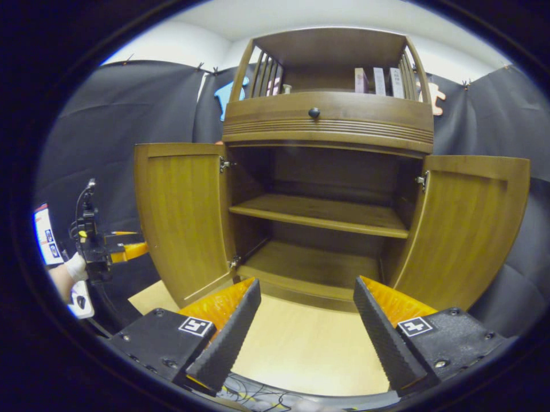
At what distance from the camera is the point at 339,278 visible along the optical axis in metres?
0.617

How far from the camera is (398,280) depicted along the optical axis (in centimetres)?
36.7

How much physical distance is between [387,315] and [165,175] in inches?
18.93

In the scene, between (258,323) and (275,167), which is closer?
(258,323)

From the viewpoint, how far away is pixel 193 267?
491 mm

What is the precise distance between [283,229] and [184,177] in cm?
60.2

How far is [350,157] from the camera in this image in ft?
2.305

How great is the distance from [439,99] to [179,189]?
53.17 inches

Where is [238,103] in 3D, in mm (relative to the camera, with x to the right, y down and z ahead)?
(-121, -340, 456)

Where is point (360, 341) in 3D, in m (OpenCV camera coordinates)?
(0.231, 0.465, 0.359)

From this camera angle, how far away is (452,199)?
0.642 ft

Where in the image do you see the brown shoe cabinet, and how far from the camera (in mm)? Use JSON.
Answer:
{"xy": [328, 123], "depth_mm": 370}

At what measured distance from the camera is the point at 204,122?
3.699ft

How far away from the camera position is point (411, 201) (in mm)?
397

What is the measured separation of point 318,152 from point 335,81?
422 mm

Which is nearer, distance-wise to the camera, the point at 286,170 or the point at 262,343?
the point at 262,343

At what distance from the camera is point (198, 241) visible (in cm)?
50.9

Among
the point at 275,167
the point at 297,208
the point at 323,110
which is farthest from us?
the point at 275,167
